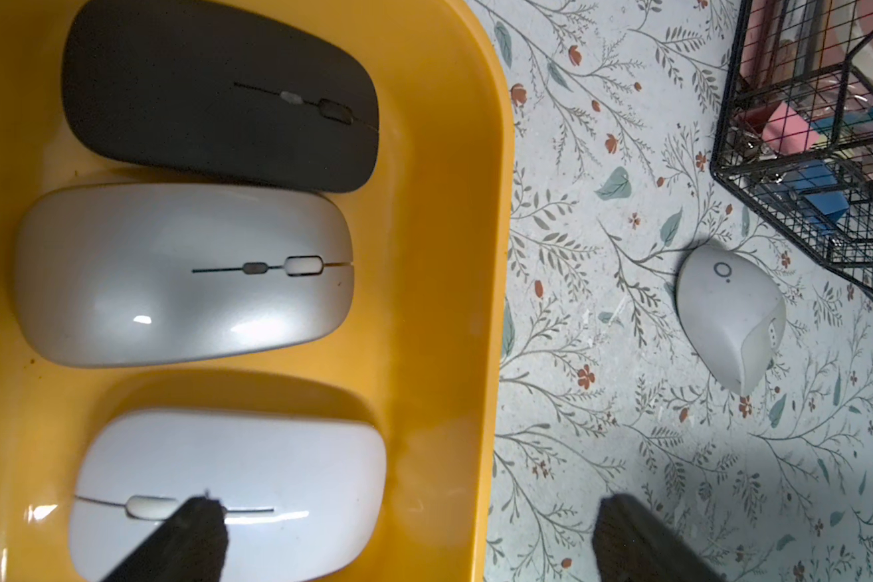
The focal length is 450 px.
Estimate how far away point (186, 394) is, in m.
0.167
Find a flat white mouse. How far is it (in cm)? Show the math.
Pixel: (250, 474)
Edge pixels: (75, 490), (378, 515)
Apparent size = sqrt((378 - 75)^2 + (515 - 490)^2) = 304 px
True size ≈ 10.5 cm
Depth = focal length * true size / apparent size = 450 * 10.5 / 304 = 15.5 cm
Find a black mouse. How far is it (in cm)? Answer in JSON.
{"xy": [214, 87], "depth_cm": 15.3}
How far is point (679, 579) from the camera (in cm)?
6.9
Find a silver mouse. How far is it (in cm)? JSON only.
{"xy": [181, 273], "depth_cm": 14.5}
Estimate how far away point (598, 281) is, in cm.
27.4
